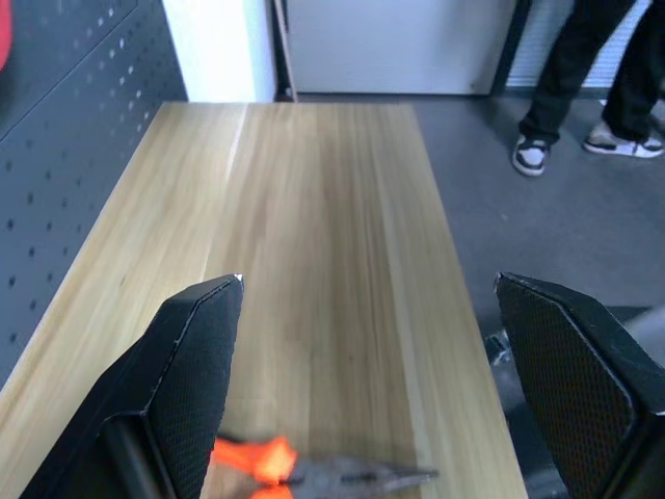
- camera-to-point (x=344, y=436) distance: 21.5cm.
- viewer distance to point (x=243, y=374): 23.8cm.
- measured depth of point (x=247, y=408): 22.5cm.
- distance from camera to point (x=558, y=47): 114.0cm.
